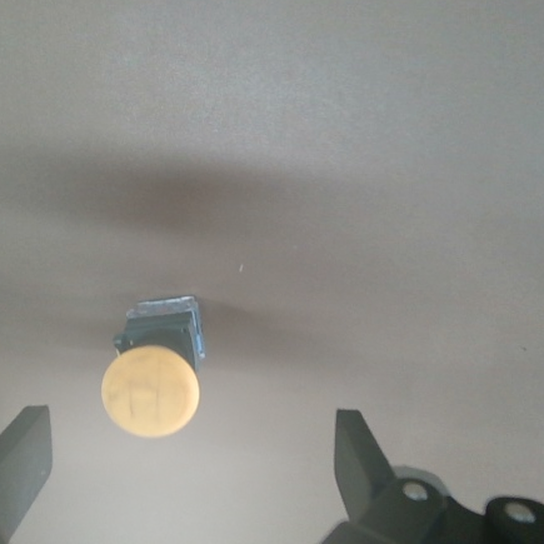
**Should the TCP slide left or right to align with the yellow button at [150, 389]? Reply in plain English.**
Left, that's it.

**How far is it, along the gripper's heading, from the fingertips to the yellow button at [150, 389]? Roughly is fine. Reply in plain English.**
Looks like 3 cm.

